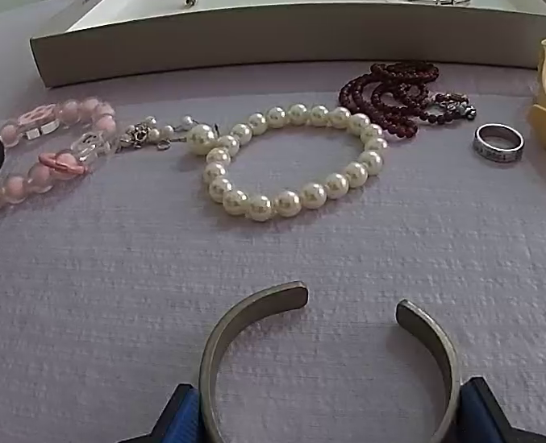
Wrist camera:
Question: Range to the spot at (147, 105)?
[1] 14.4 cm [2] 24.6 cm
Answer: 2

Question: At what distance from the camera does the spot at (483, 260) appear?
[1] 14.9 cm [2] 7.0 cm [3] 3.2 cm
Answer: 1

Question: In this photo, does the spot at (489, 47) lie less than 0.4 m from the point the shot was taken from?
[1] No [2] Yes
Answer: 2

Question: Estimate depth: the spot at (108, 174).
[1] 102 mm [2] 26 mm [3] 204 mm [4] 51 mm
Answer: 3

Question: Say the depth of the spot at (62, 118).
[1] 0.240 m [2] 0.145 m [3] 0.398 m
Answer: 1

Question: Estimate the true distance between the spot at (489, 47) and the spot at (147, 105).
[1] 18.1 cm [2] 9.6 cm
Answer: 1

